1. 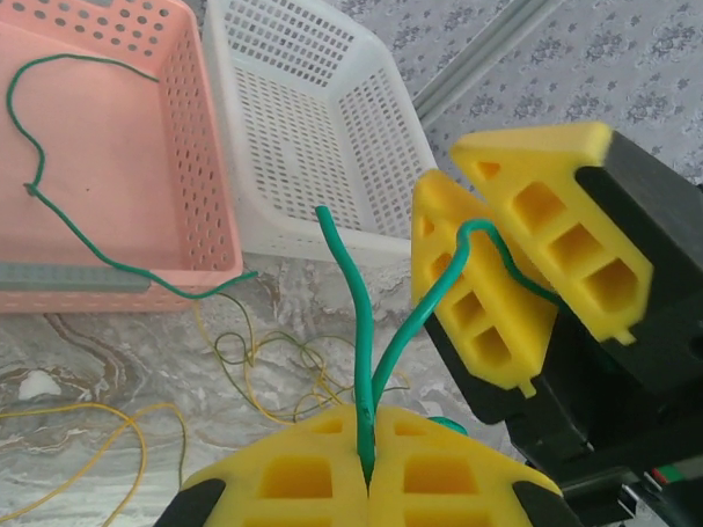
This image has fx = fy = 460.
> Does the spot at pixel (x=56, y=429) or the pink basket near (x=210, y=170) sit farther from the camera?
the pink basket near (x=210, y=170)
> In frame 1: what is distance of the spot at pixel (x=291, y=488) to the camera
72 millimetres
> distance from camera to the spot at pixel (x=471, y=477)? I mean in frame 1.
66 millimetres
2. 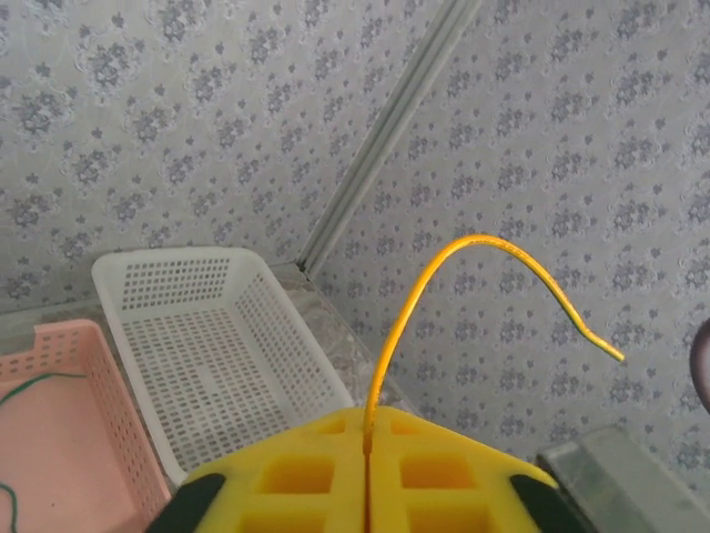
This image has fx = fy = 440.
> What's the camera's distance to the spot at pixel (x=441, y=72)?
758 millimetres
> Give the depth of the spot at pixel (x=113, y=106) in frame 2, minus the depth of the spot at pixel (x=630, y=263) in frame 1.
395 millimetres
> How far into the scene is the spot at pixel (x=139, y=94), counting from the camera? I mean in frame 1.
443 millimetres
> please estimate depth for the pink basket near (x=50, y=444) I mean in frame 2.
488 millimetres
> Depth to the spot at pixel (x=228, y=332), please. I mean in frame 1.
384 millimetres
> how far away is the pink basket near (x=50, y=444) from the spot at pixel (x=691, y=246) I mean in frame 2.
829 millimetres
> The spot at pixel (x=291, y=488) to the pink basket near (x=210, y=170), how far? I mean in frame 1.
330 millimetres
